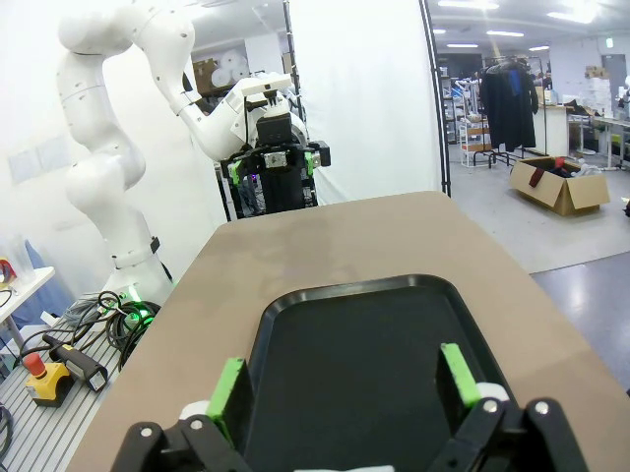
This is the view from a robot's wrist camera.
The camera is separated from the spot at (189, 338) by 0.46 meters.
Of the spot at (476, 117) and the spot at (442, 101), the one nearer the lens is the spot at (442, 101).
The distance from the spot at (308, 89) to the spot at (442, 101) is 0.93 meters.
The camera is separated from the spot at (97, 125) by 0.60 meters.
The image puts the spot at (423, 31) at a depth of 2.00 meters.
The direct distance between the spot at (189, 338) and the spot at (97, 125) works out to 0.49 meters.
